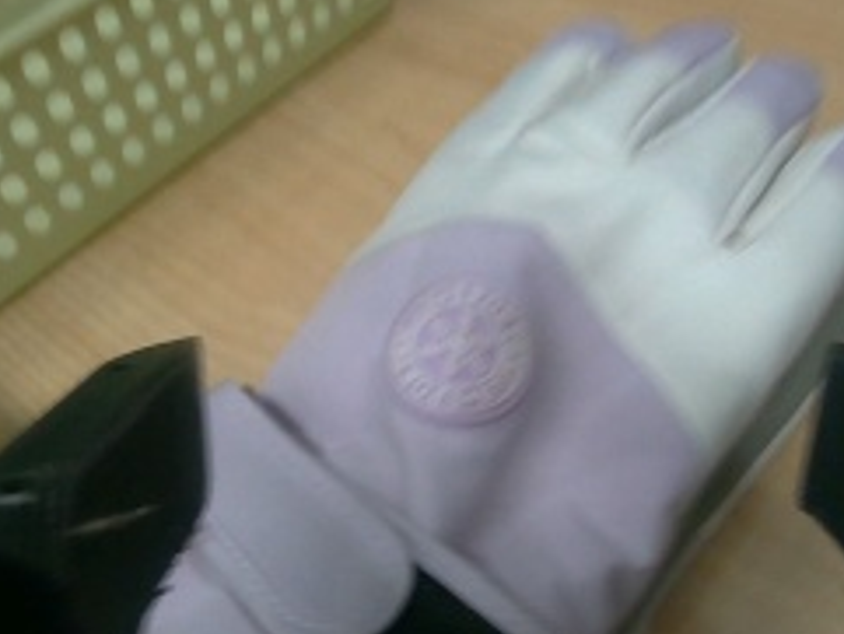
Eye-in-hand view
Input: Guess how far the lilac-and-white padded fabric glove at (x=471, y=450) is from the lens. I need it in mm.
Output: 142
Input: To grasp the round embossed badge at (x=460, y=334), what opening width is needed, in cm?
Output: 2.7
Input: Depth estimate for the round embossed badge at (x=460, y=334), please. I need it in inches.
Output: 5.8
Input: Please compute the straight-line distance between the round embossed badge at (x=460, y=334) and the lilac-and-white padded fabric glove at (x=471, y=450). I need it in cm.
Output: 2.2
